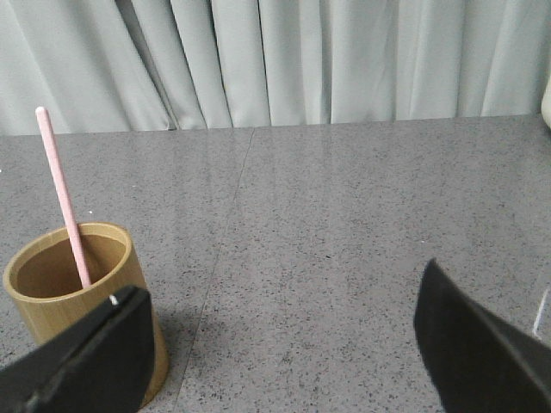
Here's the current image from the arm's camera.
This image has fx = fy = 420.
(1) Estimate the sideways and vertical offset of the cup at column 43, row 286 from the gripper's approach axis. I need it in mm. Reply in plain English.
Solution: Move 170 millimeters left and 98 millimeters down.
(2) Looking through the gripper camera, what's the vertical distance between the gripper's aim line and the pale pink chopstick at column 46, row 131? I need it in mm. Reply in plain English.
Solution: Jog 8 millimeters up.
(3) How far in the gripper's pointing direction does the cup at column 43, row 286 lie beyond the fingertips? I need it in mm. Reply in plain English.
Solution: 167 millimeters.
